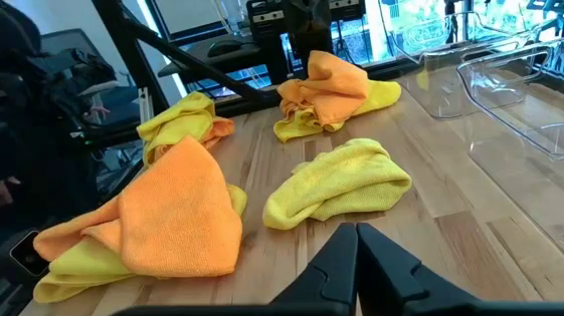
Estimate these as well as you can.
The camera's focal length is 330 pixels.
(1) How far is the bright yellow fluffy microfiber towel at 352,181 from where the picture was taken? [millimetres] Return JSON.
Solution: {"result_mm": 350}
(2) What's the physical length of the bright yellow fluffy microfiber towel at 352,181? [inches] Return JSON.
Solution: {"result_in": 5.6}
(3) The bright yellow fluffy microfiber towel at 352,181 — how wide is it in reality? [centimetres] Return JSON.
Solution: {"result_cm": 6.9}
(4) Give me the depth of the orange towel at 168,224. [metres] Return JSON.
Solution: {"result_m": 0.345}
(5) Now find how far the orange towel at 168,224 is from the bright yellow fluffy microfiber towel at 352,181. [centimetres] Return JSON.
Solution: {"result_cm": 20.1}
